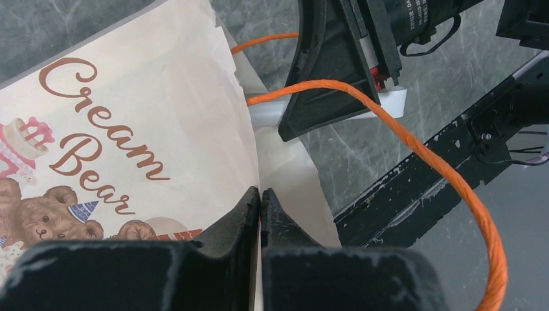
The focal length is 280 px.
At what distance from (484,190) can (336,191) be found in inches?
10.26

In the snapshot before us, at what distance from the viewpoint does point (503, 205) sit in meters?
0.458

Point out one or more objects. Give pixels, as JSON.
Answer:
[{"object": "paper bag", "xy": [129, 124]}]

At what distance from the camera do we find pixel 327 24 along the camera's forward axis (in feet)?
0.605

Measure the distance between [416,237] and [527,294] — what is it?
0.280 m

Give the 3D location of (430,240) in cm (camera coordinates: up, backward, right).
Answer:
(-12.6, -42.4, 23.9)

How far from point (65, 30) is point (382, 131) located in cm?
39.4

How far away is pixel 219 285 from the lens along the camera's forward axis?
0.051 meters

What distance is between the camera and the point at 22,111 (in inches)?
8.95

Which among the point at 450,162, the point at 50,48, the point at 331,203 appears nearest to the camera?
the point at 50,48

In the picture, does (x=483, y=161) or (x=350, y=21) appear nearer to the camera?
(x=350, y=21)

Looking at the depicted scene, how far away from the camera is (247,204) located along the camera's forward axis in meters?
0.112

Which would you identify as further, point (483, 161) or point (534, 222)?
point (534, 222)

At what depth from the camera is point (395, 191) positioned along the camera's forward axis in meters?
0.403

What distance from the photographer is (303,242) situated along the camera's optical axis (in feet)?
0.253

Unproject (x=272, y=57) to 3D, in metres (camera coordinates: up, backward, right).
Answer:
(0.121, -0.341, -0.001)

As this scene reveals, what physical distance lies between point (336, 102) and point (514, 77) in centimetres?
41.3

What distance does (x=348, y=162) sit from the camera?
38.1cm
